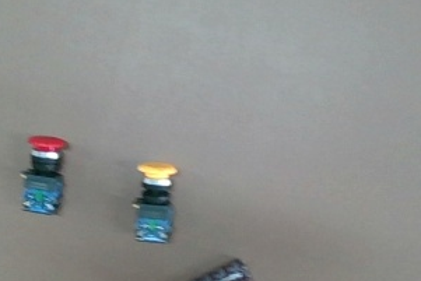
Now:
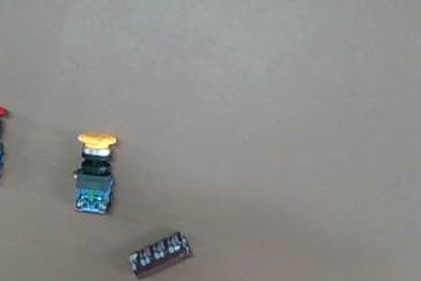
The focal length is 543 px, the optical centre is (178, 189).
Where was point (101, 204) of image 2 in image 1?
[162, 233]
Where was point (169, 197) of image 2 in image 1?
[228, 224]
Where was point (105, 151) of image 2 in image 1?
[165, 181]
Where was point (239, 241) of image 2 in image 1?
[298, 266]
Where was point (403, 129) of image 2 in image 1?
out of view
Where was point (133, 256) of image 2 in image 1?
out of view
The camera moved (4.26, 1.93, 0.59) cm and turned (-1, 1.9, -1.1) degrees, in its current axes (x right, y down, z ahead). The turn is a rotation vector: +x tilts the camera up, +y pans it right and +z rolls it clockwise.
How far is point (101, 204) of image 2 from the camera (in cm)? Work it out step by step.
In image 1: (162, 233)
Lens distortion: small
Corrected for the turn = (162, 233) rotated by (1, -1.9, 1.1) degrees = (143, 223)
Disparity in x = 143 - 101 = 42 px
Pixels from centre = 143 - 178 = -35 px
Depth = (focal length * move right - pixels from centre * move ahead) / disparity = (543 * 4.26 - (-35) * 0.59) / 42 = (2313.18 - (-20.65)) / 42 = 2333.83 / 42 = 55.6 cm
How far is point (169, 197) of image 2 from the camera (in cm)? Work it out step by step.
In image 1: (228, 224)
Lens distortion: small
Corrected for the turn = (228, 224) rotated by (1, -1.9, 1.1) degrees = (209, 215)
Disparity in x = 209 - 169 = 40 px
Pixels from centre = 209 - 178 = 31 px
Depth = (focal length * move right - pixels from centre * move ahead) / disparity = (543 * 4.26 - 31 * 0.59) / 40 = (2313.18 - 18.29) / 40 = 2294.89 / 40 = 57.4 cm
